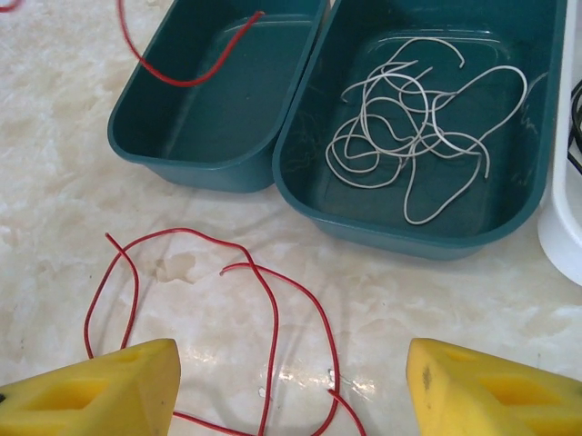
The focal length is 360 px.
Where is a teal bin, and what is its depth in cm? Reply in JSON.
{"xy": [510, 32], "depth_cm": 29.7}
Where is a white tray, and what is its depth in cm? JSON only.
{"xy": [560, 218], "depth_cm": 18.5}
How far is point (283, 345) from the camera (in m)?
0.26
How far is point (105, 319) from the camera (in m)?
0.30
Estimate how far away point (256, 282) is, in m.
0.28
